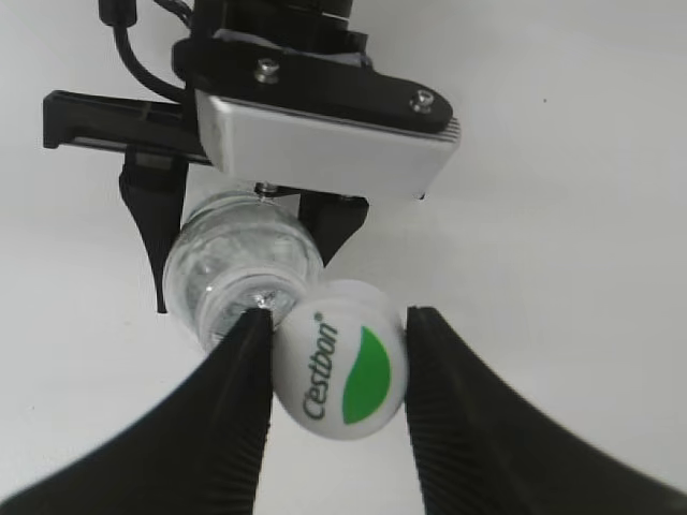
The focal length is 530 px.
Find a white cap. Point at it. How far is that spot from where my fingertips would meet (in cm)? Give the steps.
Where the fingertips would meet: pixel (341, 348), depth ≈ 12.1 cm
White cap: pixel (341, 372), depth ≈ 10.7 cm
Forward = object depth - fingertip depth = 10.7 - 12.1 = -1.4 cm
Right of the fingertips ≈ 0.0 cm
Down from the fingertips ≈ 0.2 cm
Distance = √(forward² + right² + down²) = √((-1.4)² + 0.0² + 0.2²) = 1.4 cm
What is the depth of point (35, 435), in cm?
29.3
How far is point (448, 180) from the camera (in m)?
0.315
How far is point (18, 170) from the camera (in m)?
0.278
